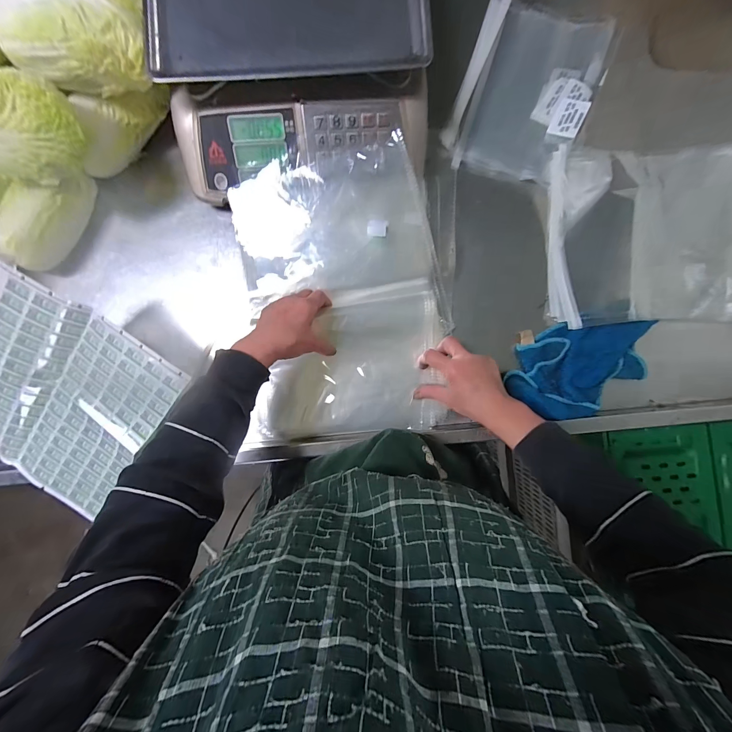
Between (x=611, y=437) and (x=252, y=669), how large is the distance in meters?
0.714

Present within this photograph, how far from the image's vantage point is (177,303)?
1.578 feet

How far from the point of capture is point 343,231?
1.473 feet

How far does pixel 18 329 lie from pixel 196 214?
0.270 meters

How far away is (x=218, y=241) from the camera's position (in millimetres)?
485

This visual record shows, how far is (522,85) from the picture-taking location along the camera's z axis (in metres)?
0.481

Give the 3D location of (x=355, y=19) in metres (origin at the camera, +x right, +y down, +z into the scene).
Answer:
(-0.013, -0.424, 0.381)

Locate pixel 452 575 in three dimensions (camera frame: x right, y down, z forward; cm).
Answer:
(5.2, 12.7, 18.9)

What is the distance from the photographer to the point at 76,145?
0.372 meters

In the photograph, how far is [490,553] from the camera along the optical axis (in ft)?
0.637

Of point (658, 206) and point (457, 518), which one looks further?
point (658, 206)

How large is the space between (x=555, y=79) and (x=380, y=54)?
287 mm

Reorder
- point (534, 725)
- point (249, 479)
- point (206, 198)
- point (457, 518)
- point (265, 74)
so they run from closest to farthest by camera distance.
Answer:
point (534, 725)
point (457, 518)
point (265, 74)
point (206, 198)
point (249, 479)

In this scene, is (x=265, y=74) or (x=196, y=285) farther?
(x=196, y=285)

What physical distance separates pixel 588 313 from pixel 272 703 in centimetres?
53.5

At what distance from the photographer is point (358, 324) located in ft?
1.488

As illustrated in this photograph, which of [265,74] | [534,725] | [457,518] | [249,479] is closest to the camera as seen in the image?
[534,725]

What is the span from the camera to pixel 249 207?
441 mm

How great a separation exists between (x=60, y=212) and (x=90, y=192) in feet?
0.170

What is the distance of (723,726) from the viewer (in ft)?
0.397

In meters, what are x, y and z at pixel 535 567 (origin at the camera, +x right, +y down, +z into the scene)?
(0.100, 0.119, 0.183)

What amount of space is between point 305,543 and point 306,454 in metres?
0.222

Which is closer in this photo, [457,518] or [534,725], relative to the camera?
[534,725]
